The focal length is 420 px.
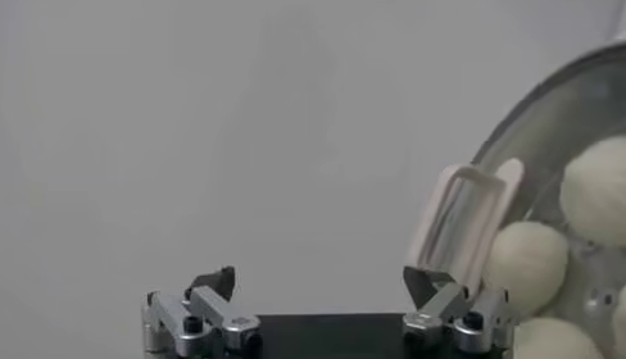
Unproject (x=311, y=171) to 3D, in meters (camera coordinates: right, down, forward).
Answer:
(-0.003, -0.012, 0.601)

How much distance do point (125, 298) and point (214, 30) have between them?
399 mm

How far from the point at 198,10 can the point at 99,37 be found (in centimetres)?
14.9

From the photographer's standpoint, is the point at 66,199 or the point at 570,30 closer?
the point at 66,199

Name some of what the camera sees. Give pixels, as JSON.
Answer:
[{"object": "lid handle", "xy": [467, 225]}]

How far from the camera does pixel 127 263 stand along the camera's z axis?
0.558m

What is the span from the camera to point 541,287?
0.333m

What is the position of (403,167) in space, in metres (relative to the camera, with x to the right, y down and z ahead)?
(0.130, -0.018, 0.616)

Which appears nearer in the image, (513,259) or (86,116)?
(513,259)

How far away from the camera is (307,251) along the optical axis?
1.916ft

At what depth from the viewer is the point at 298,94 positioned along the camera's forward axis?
0.616 m

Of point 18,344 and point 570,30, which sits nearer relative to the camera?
point 18,344

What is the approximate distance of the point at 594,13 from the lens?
687 millimetres

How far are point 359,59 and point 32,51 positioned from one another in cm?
47.6

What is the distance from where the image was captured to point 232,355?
0.496ft

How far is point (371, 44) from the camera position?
639 millimetres

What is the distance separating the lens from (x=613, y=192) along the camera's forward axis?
0.902 feet

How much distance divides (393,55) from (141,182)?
16.21 inches
